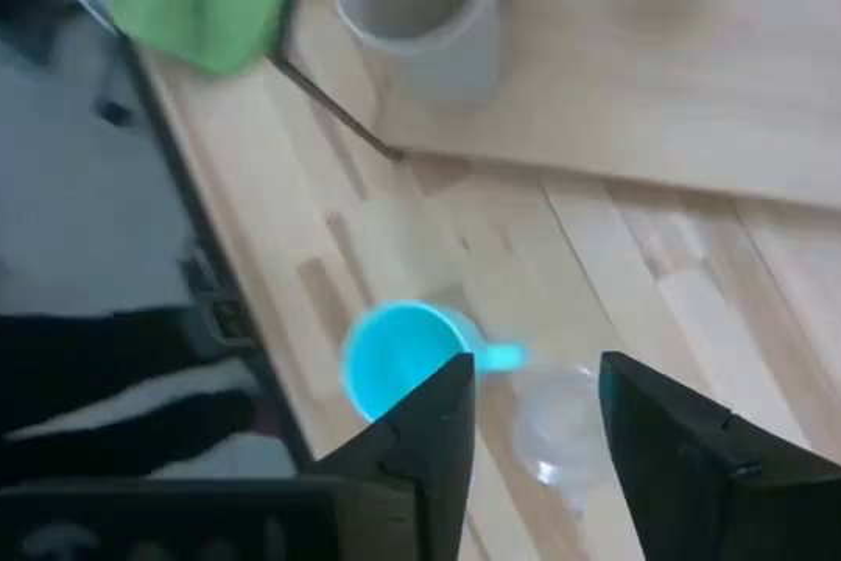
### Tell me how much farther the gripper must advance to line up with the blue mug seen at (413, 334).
The remaining forward travel before the fingers are even with the blue mug seen at (413, 334) is 24.2 centimetres.

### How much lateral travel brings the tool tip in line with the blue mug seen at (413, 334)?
In the left-right direction, the blue mug seen at (413, 334) is displaced from the claw by 6.7 centimetres to the left.

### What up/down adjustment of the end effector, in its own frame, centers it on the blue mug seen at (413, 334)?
The up/down move of the end effector in its own frame that lines it up with the blue mug seen at (413, 334) is 11.1 centimetres down.

